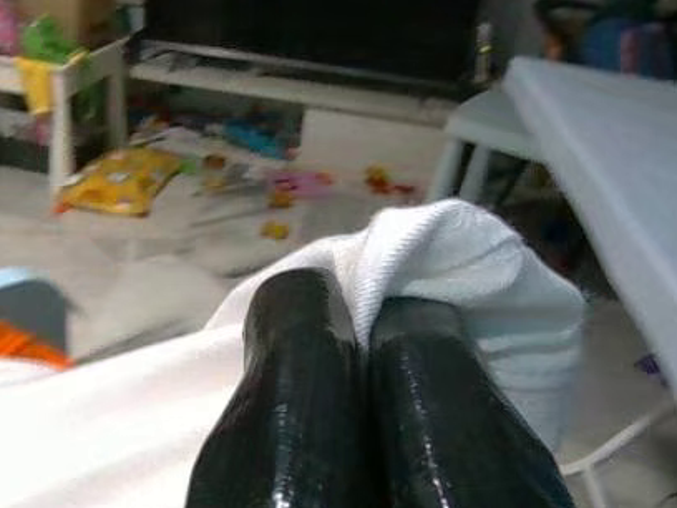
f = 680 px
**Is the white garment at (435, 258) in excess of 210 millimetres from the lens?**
No

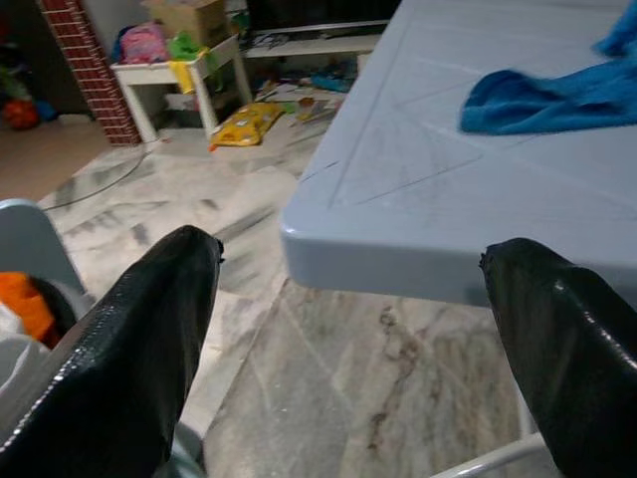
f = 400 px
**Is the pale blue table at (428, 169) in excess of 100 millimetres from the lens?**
Yes

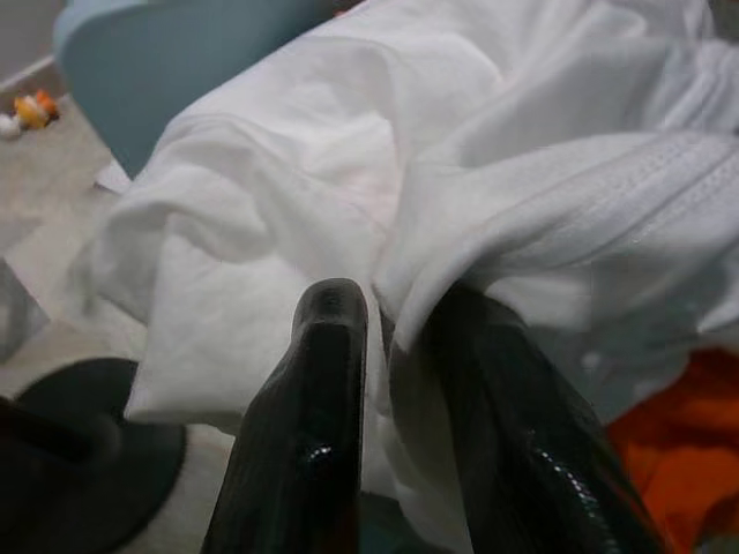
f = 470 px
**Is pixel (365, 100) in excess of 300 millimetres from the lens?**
No

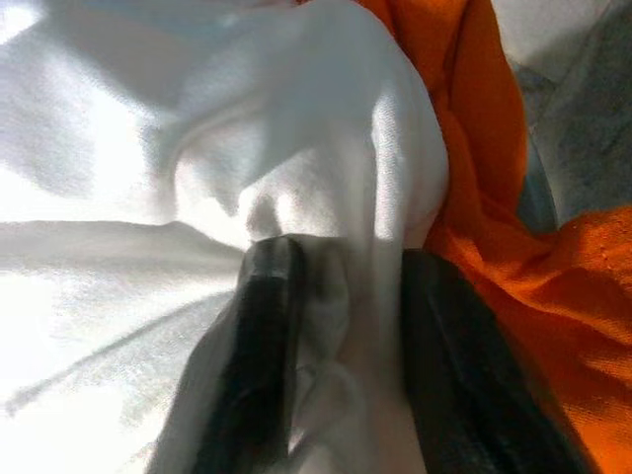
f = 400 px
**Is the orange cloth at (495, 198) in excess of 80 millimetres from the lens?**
Yes

